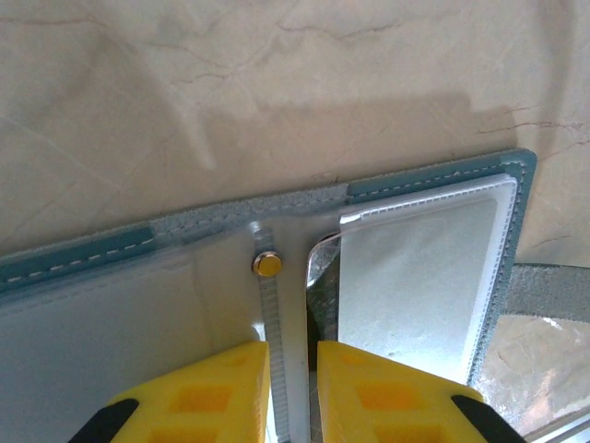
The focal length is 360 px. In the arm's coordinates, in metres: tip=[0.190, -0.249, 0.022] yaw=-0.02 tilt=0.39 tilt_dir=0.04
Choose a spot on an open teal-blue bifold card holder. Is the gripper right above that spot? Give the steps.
Open teal-blue bifold card holder: pixel (92, 254)
Going straight down, the gripper lands at: (287, 350)
Error right in the image: about -0.039 m
Error up in the image: about 0.036 m
Image right, in the arm's axes = (cos(yaw), sin(yaw)) = (cos(-0.02), sin(-0.02)) = (1.000, -0.020)
Image up, in the arm's axes = (-sin(yaw), cos(yaw)) = (0.020, 1.000)
Move = error right * image right + error up * image up = -0.039 * (1.000, -0.020) + 0.036 * (0.020, 1.000) = (-0.038, 0.037) m
Target = tip + move = (0.190, -0.249) + (-0.038, 0.037) = (0.152, -0.212) m
Length of the move = sqrt((-0.038)^2 + 0.037^2) = 0.053 m
Lined up (within 0.02 m)? 0.053 >= 0.02, so no
